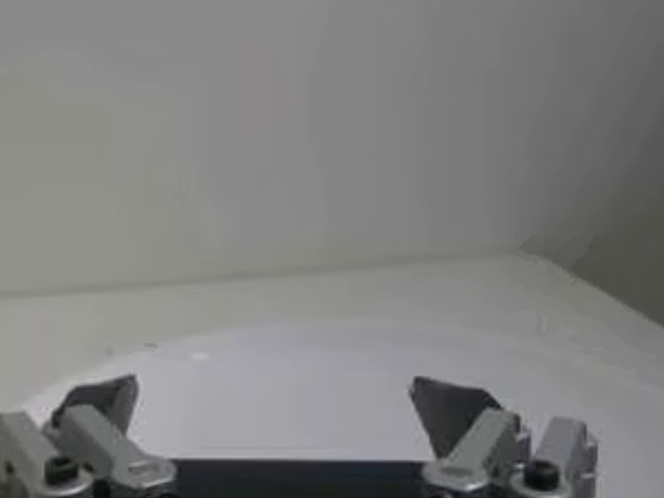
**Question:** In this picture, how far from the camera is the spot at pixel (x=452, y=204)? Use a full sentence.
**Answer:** The range from the camera to the spot at pixel (x=452, y=204) is 27 in.

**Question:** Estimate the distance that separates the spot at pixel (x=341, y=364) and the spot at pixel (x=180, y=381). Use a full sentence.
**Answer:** The vector from the spot at pixel (x=341, y=364) to the spot at pixel (x=180, y=381) has a length of 4 in.

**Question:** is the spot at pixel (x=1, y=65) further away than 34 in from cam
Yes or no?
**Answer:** No

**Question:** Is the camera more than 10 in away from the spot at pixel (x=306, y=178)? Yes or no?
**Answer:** Yes

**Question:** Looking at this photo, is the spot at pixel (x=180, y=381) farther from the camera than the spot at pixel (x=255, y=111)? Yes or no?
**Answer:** No

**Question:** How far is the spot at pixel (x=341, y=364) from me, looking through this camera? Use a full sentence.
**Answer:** The estimated depth of the spot at pixel (x=341, y=364) from the camera is 18 in.

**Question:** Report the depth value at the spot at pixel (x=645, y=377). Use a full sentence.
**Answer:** Measured from the camera, the spot at pixel (x=645, y=377) is 17 in away.

